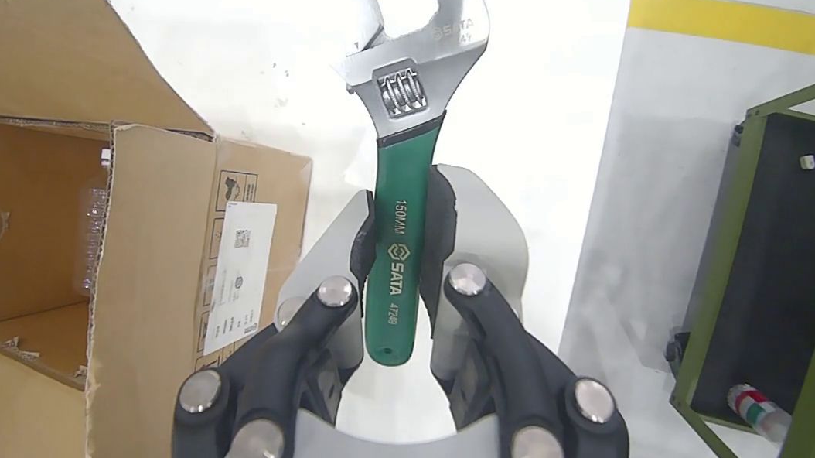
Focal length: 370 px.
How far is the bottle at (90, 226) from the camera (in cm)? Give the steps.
Real span ≈ 15.7 cm
Opposite edges: (85, 295), (95, 176)
Span in the image = √((95 - 85)² + (295 - 176)²) = 119 px
Depth = focal length × real span / span in the image = 370 × 15.7 / 119 = 48.8 cm
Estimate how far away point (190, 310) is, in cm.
26.2
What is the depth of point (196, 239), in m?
0.26
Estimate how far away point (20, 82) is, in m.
0.27
